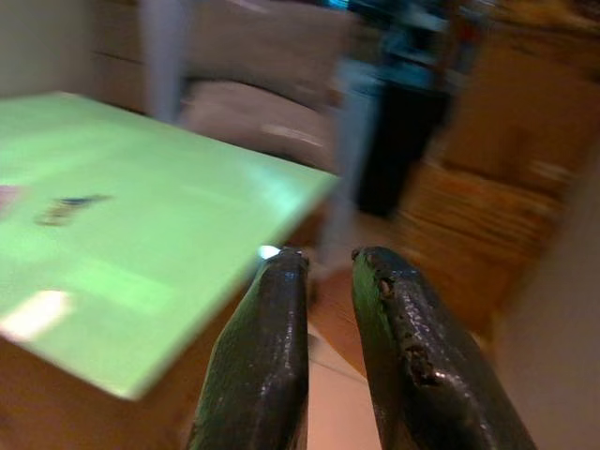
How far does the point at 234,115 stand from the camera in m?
0.894

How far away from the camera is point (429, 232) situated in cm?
92.9

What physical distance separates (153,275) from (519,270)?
0.847 meters

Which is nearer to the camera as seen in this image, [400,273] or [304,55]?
[400,273]

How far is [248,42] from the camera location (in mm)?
902

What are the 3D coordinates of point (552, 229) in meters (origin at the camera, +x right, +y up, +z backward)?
(0.555, -0.020, -0.827)

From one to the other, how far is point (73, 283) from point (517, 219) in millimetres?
866

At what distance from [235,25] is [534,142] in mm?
737

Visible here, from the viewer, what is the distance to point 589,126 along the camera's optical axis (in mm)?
790

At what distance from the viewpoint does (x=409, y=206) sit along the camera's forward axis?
3.087 ft

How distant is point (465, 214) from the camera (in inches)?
34.84

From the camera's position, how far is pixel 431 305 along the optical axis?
6.7 cm

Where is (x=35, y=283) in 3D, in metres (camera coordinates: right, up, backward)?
(-0.220, -0.052, -0.308)

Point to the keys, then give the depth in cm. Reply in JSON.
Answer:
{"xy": [64, 209], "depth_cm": 40.3}

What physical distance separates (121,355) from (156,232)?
0.516ft

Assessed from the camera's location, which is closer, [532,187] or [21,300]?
[21,300]

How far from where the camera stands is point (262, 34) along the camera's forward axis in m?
0.896

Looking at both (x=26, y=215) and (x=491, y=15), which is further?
(x=491, y=15)
